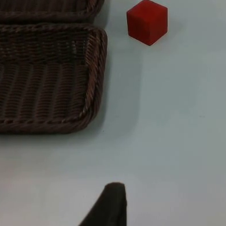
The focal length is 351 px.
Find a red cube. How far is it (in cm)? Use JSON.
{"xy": [147, 20], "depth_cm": 55.9}
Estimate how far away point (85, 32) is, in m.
0.526
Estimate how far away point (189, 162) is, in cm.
44.5
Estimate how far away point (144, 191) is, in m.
0.422
